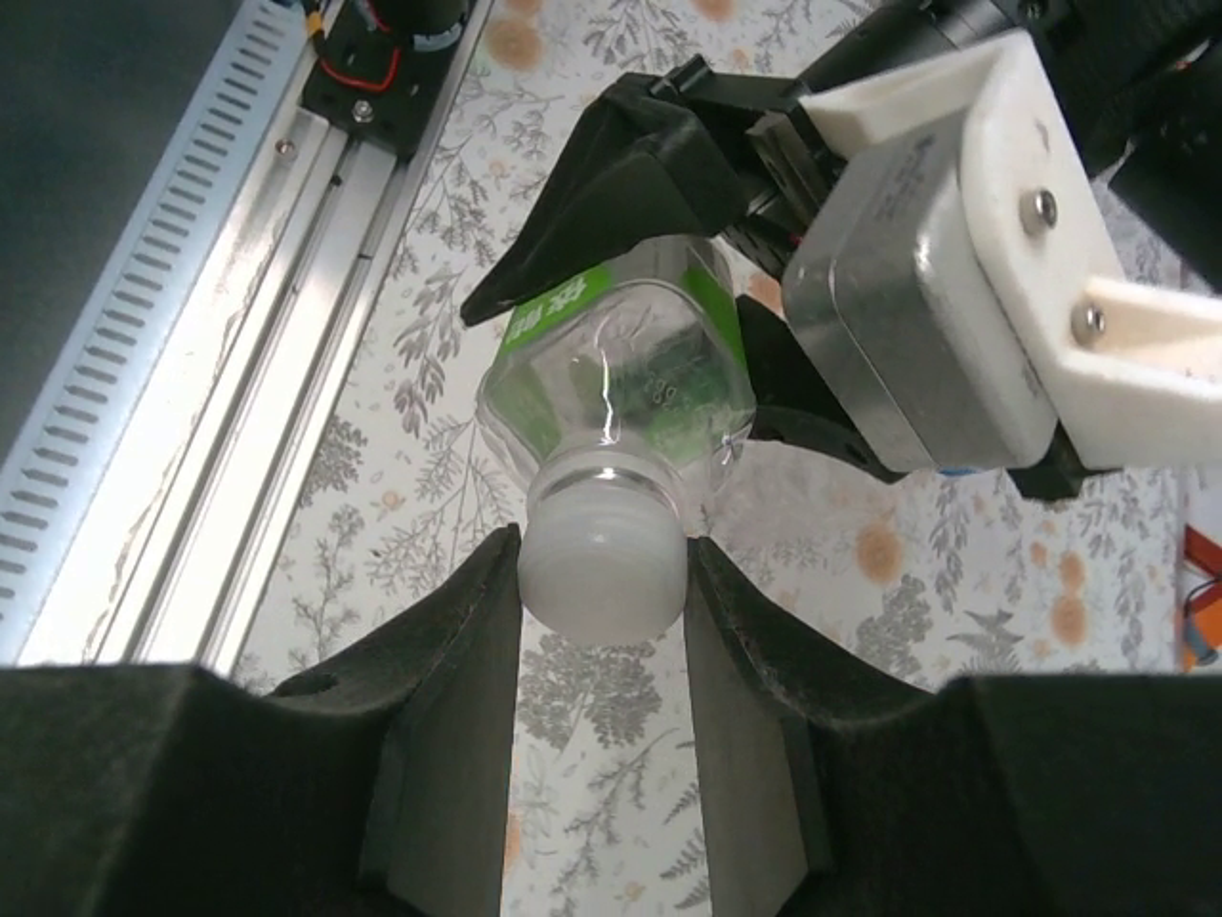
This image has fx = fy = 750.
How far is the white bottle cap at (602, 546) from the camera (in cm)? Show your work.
True span ≈ 3.1 cm
Edge pixels: (602, 482), (602, 644)
Apparent span = 644 − 482 = 162 px
Depth = focal length × true span ÷ apparent span = 750 × 3.1 ÷ 162 = 14.4 cm
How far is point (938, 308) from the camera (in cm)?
9.4
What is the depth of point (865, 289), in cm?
9.7
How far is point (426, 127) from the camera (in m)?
0.467
